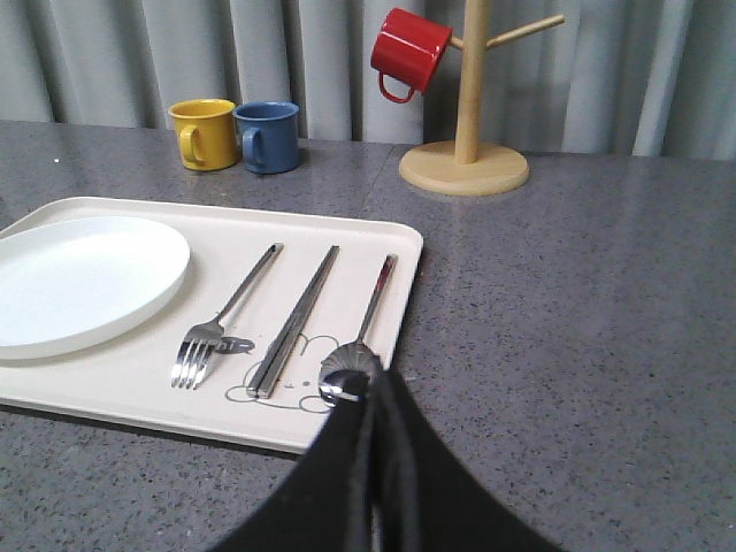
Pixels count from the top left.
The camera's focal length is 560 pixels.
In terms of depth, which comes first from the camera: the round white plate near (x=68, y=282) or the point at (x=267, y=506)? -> The point at (x=267, y=506)
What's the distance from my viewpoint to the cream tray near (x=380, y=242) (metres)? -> Roughly 0.513 m
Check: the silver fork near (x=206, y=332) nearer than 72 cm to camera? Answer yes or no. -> Yes
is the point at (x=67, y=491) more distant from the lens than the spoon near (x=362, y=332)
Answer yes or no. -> No
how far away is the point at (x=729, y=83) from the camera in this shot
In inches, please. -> Roughly 25.9 in
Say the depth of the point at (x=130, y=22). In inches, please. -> Roughly 30.6 in
